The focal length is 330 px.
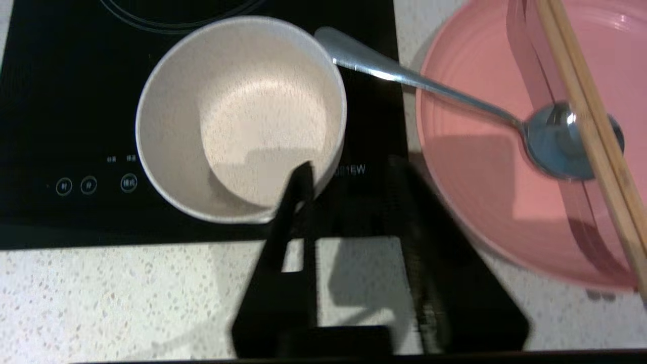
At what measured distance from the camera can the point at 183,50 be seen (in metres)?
0.187

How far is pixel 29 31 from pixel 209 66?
0.183m

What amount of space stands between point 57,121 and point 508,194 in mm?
322

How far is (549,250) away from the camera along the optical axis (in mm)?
183

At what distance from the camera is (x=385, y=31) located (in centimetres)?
23.7

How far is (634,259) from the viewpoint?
0.551 ft

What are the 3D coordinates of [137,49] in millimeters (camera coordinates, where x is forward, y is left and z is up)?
(254, 145, 108)

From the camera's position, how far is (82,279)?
22.1 centimetres

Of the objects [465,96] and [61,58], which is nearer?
[465,96]

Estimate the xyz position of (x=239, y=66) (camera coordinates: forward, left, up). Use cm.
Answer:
(21.7, 5.6, 8.0)

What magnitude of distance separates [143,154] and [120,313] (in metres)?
0.110

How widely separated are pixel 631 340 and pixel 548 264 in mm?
63

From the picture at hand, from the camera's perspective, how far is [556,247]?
18.3 centimetres

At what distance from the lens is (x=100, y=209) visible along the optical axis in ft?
0.753

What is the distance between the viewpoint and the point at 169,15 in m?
0.255

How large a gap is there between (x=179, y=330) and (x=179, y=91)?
5.77 inches

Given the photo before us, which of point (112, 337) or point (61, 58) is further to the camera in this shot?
point (61, 58)

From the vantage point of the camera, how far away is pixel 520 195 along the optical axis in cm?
19.4

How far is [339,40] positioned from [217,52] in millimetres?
79

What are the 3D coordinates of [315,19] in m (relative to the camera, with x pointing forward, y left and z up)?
(0.244, 0.006, 0.125)
